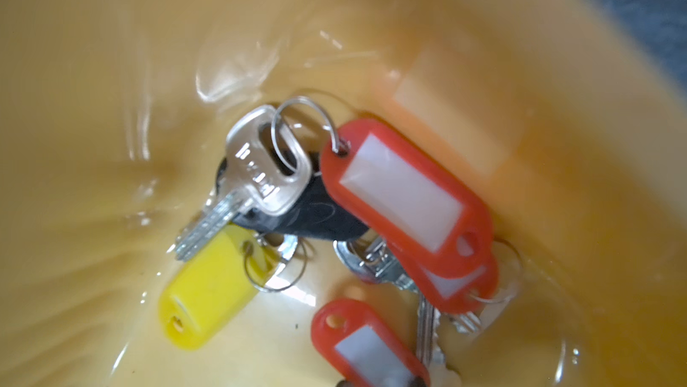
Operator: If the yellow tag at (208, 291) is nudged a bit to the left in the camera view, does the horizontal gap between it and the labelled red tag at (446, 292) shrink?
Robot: No.
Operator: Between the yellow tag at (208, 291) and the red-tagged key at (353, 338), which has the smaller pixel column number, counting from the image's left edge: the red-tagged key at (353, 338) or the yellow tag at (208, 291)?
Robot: The yellow tag.
